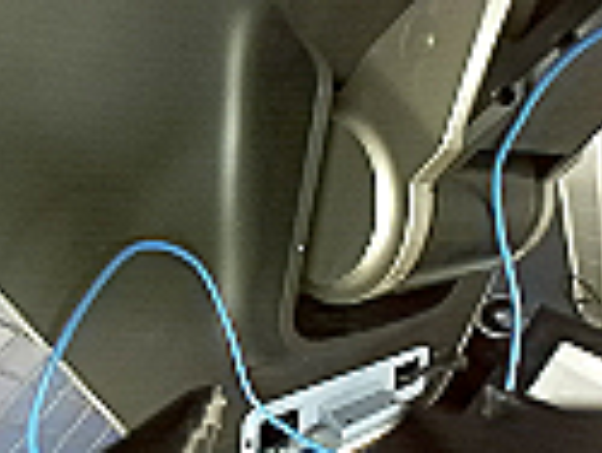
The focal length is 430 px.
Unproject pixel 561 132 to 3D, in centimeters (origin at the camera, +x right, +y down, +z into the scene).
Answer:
(13.9, -5.0, 24.4)

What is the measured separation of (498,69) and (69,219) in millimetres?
211

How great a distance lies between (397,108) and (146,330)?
18.3 cm

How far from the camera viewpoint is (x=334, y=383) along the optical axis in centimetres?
35.8

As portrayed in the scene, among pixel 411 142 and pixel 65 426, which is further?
pixel 65 426

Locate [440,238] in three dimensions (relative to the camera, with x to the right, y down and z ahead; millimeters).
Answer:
(76, 7, 244)

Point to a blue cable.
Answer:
[175, 253]

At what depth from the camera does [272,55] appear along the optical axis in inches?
9.56

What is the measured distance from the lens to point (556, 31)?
0.19 m

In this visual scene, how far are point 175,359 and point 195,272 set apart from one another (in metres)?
0.06

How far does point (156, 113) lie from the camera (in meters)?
0.22

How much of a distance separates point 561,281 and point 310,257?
1715 mm

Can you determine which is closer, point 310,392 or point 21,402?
point 310,392

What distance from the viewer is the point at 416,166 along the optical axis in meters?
0.21

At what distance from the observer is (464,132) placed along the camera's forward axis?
0.21 metres

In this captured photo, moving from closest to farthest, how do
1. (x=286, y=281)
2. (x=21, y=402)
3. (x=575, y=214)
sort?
(x=286, y=281) → (x=21, y=402) → (x=575, y=214)

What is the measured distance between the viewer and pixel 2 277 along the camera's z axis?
18.8 centimetres

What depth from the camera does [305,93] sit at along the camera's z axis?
0.24m
